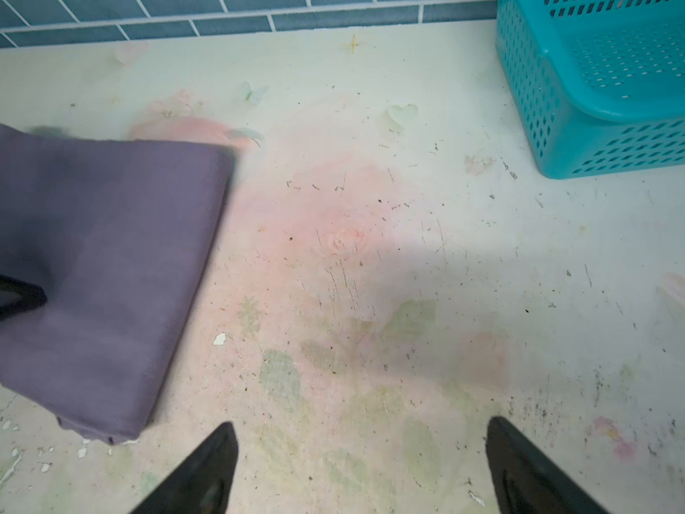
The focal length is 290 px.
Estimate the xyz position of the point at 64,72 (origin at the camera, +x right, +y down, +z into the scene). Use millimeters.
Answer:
(-408, -253, 449)

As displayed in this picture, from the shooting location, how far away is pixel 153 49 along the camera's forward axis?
1.447 ft

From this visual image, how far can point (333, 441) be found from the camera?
21.5 centimetres

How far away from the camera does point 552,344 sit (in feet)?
0.719

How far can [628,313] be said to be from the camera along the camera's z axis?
0.720 ft

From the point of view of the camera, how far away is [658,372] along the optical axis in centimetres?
20.2

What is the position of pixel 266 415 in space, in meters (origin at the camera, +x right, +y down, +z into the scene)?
(-0.060, 0.118, 0.229)

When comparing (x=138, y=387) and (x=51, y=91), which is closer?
(x=138, y=387)

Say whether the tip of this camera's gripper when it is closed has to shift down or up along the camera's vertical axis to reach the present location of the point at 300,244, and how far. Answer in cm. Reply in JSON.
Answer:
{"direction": "up", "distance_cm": 6.4}

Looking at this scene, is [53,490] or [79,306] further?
[79,306]

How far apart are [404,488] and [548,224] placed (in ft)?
0.781

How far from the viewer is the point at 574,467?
188 millimetres

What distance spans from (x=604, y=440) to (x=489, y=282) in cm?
12.6

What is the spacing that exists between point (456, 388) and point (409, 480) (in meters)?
0.069

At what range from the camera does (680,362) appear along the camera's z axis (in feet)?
0.663

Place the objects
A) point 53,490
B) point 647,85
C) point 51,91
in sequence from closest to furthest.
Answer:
point 53,490
point 647,85
point 51,91

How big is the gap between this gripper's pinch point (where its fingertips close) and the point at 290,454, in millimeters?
156

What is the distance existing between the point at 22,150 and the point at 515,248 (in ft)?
1.790

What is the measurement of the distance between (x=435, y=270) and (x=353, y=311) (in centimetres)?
8.0

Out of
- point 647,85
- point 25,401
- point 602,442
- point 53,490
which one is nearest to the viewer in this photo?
point 602,442

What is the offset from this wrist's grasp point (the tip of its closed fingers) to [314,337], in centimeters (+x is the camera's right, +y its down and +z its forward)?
(-2.8, 1.2, 15.3)

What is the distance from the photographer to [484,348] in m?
0.225

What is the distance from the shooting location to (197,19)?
452mm

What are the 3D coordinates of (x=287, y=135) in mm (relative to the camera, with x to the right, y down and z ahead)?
(-62, -131, 342)

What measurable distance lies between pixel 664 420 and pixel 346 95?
1.313 ft

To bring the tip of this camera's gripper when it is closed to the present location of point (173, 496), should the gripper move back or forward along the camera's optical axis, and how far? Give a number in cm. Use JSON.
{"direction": "back", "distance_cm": 2.8}
